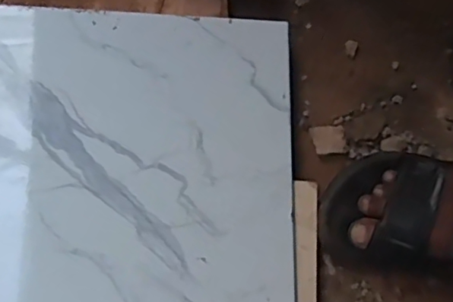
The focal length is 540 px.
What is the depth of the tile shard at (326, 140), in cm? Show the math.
Edge pixels: (311, 140), (346, 140)
True size: about 3.7 cm
Size in the image = 346 - 311 = 35 px
Distance from the camera = focal length * true size / size in the image = 540 * 3.7 / 35 = 57.1 cm
